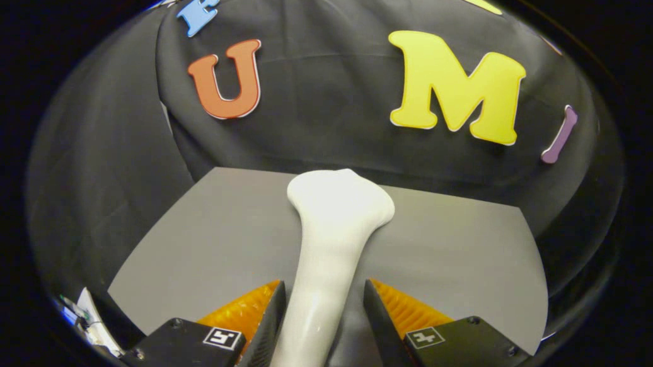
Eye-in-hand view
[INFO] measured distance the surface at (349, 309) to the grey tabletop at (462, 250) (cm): 15.0
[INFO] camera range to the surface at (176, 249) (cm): 19.4
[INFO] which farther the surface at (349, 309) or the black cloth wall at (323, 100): black cloth wall at (323, 100)
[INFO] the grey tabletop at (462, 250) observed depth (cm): 18.4
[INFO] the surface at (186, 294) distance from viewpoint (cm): 14.2
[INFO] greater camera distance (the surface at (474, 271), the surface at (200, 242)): surface at (200, 242)
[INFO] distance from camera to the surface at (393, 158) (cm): 54.7
